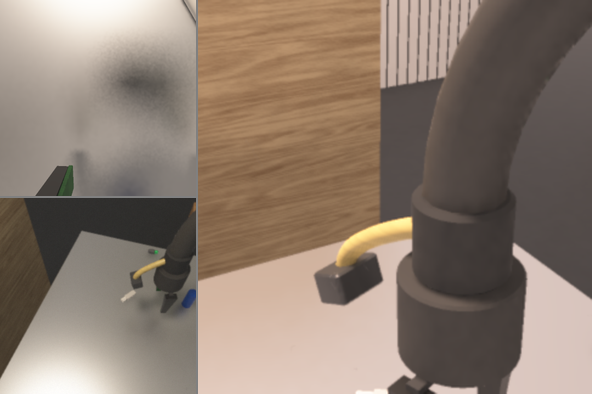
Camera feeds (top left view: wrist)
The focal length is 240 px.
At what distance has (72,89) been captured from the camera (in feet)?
0.488

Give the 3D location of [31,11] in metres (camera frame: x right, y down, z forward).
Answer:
(-0.037, -0.049, 0.135)

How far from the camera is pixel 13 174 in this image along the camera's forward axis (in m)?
0.175

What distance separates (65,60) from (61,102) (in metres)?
0.027

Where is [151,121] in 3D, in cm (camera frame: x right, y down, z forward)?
(3.5, 1.5, 15.2)

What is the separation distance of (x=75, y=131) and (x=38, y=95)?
0.109ft

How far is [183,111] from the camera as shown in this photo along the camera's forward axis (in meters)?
0.148

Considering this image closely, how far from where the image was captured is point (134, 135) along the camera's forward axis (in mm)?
156

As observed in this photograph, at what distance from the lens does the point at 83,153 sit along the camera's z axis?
0.164 metres

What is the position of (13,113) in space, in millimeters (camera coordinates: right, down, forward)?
(-55, 10, 158)

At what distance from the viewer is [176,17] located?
129mm

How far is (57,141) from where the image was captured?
16.3cm

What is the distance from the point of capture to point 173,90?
0.470ft

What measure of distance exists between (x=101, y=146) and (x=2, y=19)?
0.098 m

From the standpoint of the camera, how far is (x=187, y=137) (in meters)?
0.153
